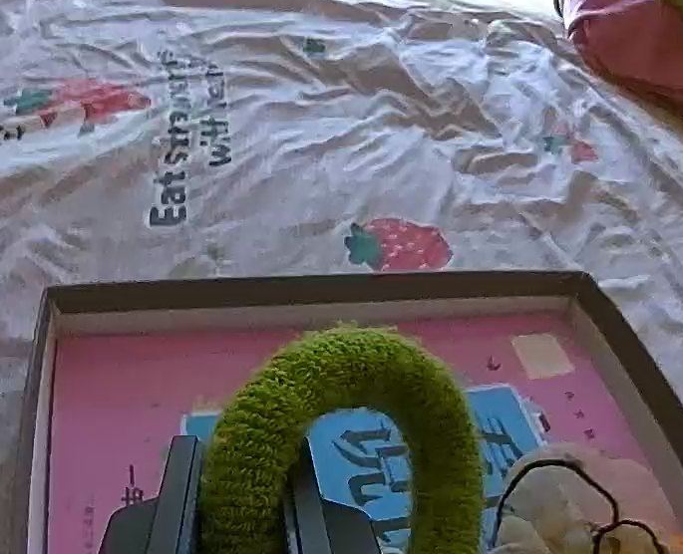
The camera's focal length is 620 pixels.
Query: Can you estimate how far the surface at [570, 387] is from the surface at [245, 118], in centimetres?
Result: About 31.2 centimetres
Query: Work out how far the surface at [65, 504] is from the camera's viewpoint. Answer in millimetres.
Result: About 211 millimetres
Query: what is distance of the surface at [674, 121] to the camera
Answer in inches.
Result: About 30.3 inches
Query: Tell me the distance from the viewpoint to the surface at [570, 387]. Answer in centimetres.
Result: About 31.9 centimetres
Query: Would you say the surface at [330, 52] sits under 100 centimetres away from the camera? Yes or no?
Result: Yes
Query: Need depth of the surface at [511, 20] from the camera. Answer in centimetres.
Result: About 84.1 centimetres
